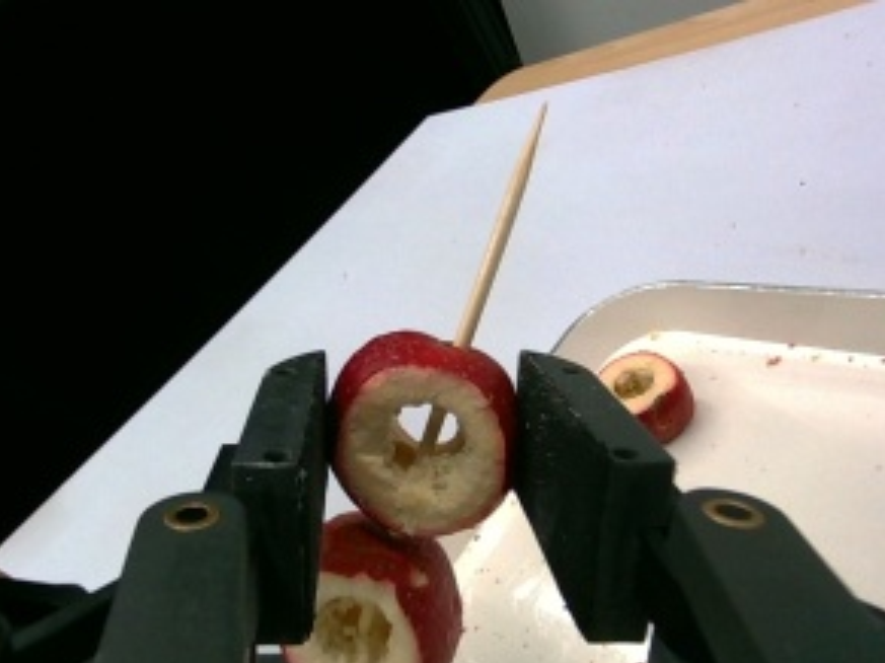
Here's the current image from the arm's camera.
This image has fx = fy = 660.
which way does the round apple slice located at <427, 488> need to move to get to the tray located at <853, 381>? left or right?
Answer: right
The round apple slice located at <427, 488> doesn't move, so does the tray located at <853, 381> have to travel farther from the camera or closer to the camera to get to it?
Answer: closer
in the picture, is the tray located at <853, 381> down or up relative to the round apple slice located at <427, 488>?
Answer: up
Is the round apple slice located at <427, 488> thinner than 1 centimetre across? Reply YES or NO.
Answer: NO
